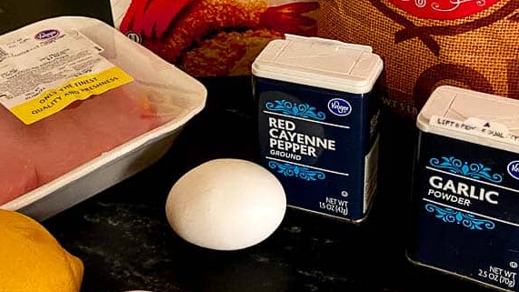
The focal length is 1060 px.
**Question:** How far into the scene is the garlic powder spice container at (487, 186), counting from the camera?
**Answer:** Approximately 42.0 cm.

